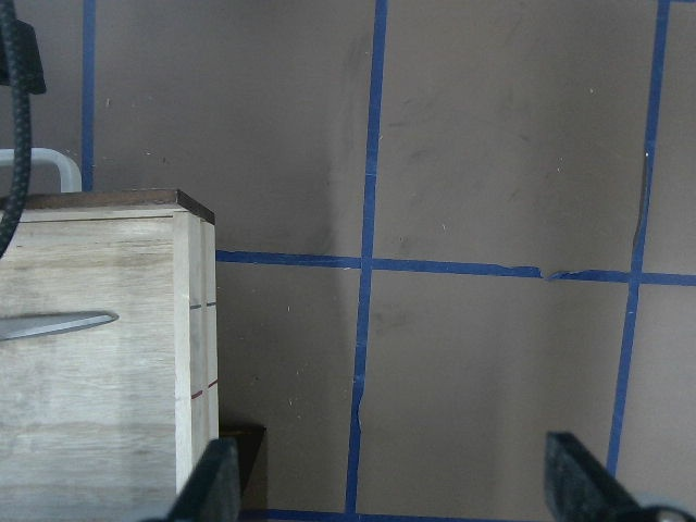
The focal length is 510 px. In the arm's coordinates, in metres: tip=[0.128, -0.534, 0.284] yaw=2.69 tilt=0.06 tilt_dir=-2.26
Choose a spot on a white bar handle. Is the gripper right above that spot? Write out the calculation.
White bar handle: at (41, 157)
Going straight down, the gripper lands at: (362, 312)
Gap right in the picture ≈ -0.197 m
Gap up in the picture ≈ 0.120 m
Picture right, in the arm's axes = (cos(yaw), sin(yaw)) = (cos(2.69), sin(2.69)) = (-0.900, 0.436)
Picture up, in the arm's axes = (-sin(yaw), cos(yaw)) = (-0.436, -0.900)
Move = gap right × picture right + gap up × picture up = -0.197 × (-0.900, 0.436) + 0.120 × (-0.436, -0.900) = (0.125, -0.194) m
New position = tip + move = (0.128, -0.534) + (0.125, -0.194) = (0.253, -0.728) m
Length of the move = √(0.125² + (-0.194)²) = 0.231 m
Lined up (within 0.02 m)? 0.231 ≥ 0.02, so no
